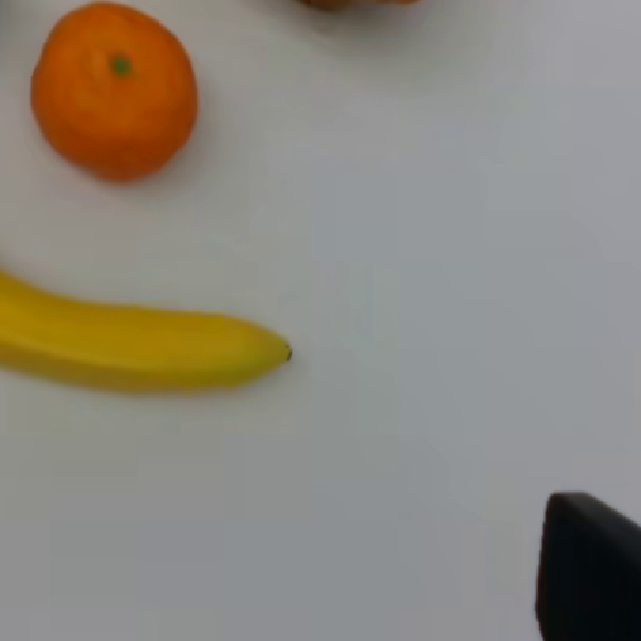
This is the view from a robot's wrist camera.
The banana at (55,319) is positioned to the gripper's left.
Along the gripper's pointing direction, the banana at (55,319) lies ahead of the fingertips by 20.9cm.
